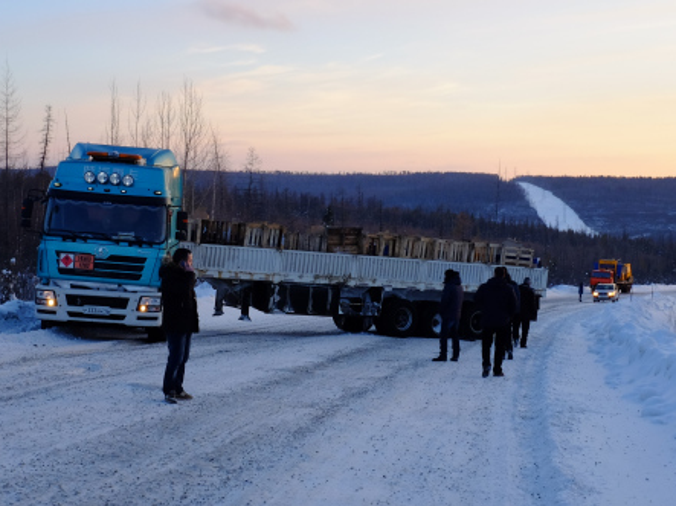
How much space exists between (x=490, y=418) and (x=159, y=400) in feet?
13.6

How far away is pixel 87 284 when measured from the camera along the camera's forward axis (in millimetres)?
18208

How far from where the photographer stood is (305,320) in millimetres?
32115

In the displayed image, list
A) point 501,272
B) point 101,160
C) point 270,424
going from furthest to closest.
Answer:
point 101,160 → point 501,272 → point 270,424

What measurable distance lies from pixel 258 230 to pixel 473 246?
780cm

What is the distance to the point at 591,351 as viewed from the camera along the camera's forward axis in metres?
23.3

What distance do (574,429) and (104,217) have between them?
11379mm

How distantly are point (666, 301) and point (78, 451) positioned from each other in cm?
6910

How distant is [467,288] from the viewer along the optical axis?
26.8 metres

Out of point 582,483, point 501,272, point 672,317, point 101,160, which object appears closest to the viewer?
point 582,483

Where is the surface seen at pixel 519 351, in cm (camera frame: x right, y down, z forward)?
(447, 242, 2236)

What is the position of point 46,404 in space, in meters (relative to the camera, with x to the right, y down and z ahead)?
(-3.42, 1.78, 10.45)

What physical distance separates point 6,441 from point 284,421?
317 centimetres

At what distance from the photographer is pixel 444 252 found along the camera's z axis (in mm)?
26768

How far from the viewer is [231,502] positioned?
6670 millimetres

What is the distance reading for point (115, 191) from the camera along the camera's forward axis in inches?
738

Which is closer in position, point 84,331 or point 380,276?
point 84,331

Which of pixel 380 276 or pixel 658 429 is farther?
pixel 380 276

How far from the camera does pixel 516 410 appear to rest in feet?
39.5

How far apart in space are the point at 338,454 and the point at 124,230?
11180mm

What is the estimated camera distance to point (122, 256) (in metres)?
18.4

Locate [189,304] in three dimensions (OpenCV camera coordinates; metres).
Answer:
(-1.91, 0.66, 11.52)

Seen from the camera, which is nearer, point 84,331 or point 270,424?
point 270,424
